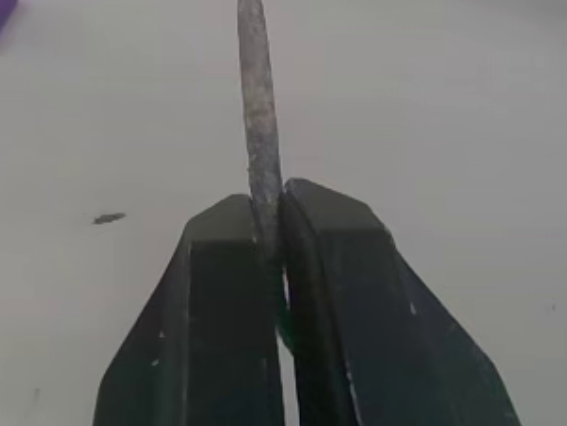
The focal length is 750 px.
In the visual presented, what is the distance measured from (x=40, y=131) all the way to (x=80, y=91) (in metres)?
0.019

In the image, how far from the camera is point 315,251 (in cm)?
7.9

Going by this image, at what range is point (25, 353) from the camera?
0.154m

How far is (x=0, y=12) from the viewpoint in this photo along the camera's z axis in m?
0.224

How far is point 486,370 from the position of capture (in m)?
0.070

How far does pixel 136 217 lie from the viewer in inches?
7.13

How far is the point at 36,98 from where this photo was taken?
0.678 ft

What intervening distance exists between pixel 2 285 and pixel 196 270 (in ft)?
0.340

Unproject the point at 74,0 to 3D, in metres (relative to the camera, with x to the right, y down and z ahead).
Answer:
(-0.070, -0.071, 0.240)

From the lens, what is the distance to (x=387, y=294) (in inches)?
2.90

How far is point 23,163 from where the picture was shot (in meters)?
0.190

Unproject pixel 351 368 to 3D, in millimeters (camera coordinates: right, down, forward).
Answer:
(6, 13, 66)

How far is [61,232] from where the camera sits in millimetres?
176

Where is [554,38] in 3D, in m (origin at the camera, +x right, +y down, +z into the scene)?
(0.088, -0.057, 0.249)
